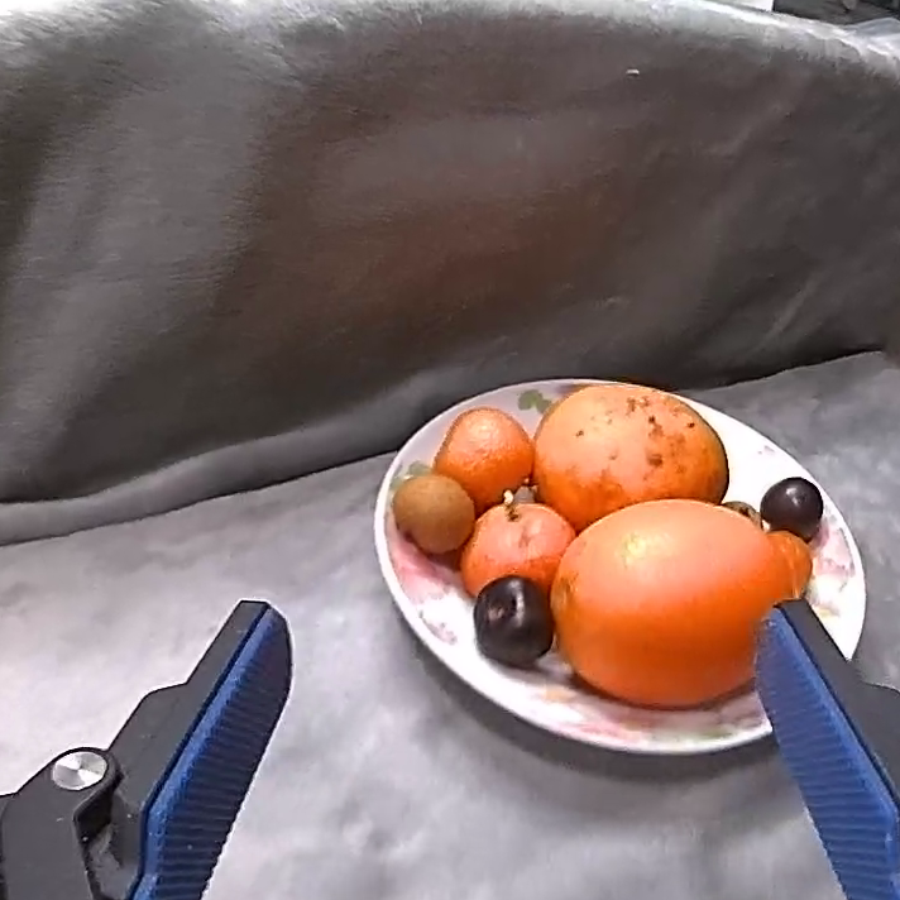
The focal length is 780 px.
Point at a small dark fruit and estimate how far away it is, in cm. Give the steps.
Pixel: (513, 613)
Edge pixels: (506, 576), (519, 667)
Size in the image = √((519 - 506)² + (667 - 576)²) = 92 px
Real size ≈ 2.8 cm
Distance from the camera = focal length · real size / size in the image = 780 · 2.8 / 92 = 23.7 cm
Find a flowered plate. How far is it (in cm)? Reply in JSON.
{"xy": [422, 584], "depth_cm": 24.6}
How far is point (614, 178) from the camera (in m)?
0.312
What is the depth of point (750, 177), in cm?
34.7
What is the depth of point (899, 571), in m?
0.309
